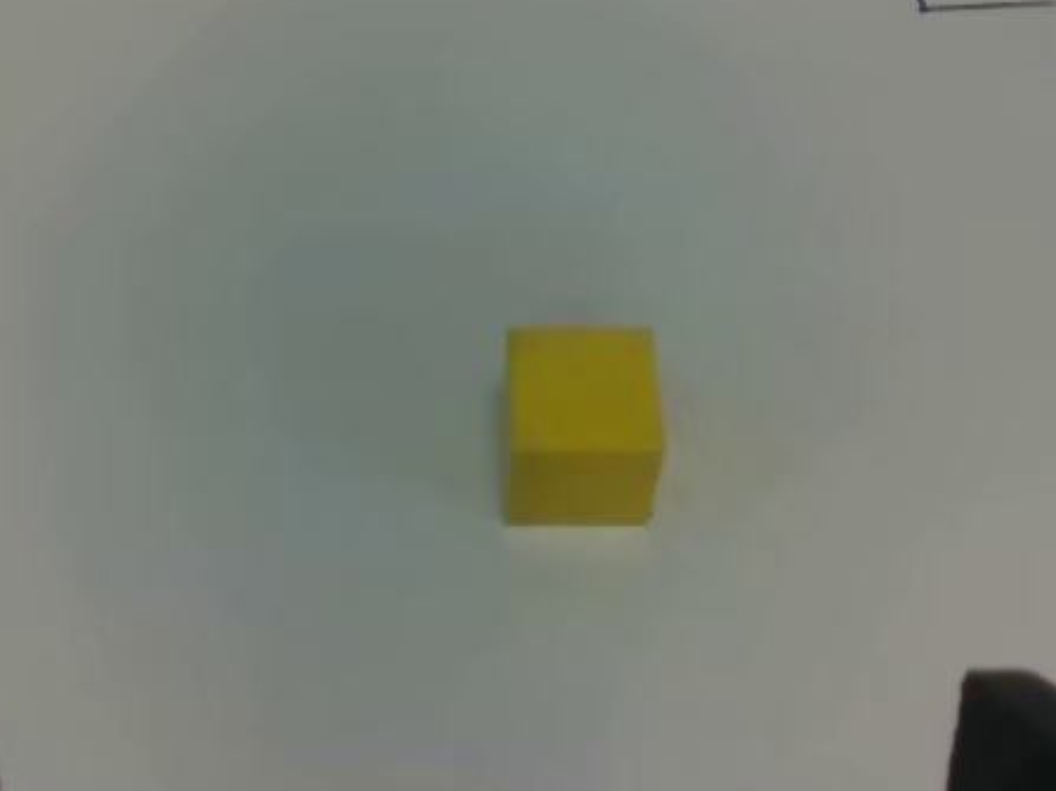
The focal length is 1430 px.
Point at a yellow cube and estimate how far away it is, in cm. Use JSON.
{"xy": [582, 423], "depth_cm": 36.2}
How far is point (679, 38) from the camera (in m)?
0.50
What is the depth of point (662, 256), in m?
0.45
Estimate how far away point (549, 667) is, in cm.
36.9
